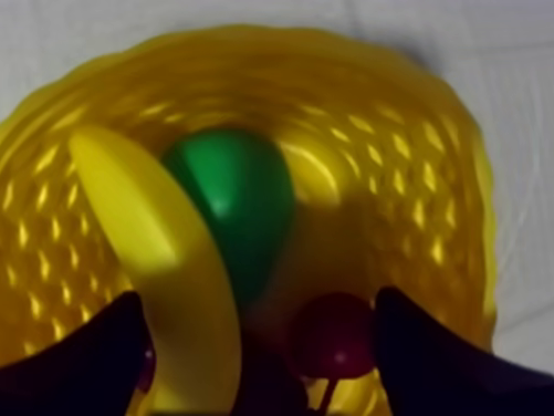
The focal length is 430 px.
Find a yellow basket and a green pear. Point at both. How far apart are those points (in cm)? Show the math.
Yellow basket: at (424, 199), depth ≈ 16.0 cm
Green pear: at (233, 199), depth ≈ 17.0 cm
Gap in the image plane ≈ 7.4 cm
Depth gap = 17.0 - 16.0 = 1.0 cm
Total distance = √(gap in the image plane² + depth gap²) = √(7.4² + 1.0²) = 7.5 cm
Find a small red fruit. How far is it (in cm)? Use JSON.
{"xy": [334, 333], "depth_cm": 19.2}
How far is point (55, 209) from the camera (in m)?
0.147
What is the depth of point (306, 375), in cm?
19.9
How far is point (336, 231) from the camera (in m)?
0.207
